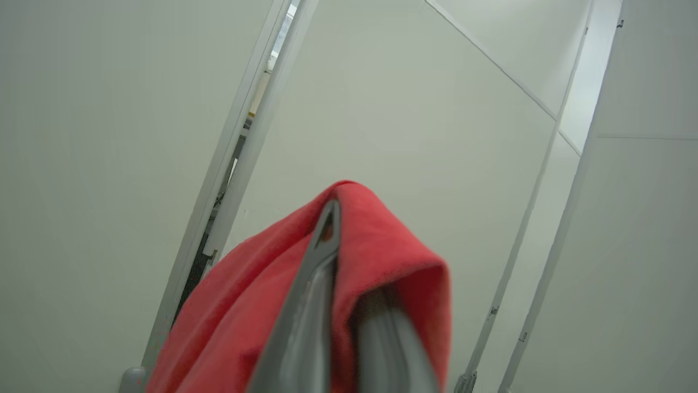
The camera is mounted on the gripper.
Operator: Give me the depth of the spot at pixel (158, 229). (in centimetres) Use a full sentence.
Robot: The spot at pixel (158, 229) appears at a camera distance of 48.2 centimetres.
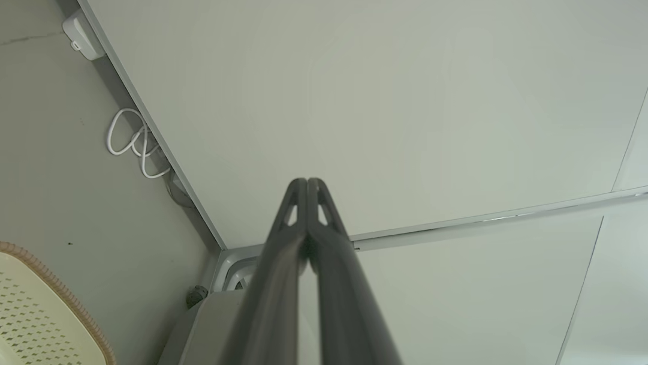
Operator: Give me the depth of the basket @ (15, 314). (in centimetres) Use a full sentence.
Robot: The basket @ (15, 314) appears at a camera distance of 37.1 centimetres.
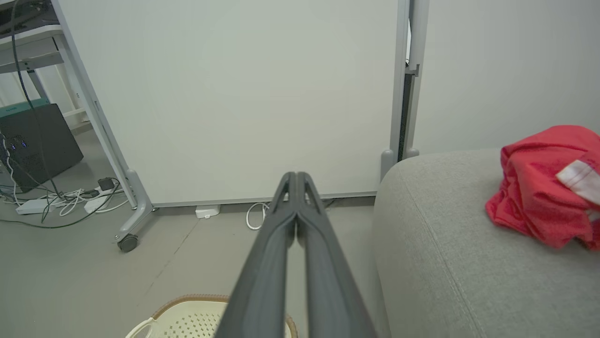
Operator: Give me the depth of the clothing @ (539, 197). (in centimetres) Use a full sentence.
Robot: The clothing @ (539, 197) appears at a camera distance of 21.7 centimetres.
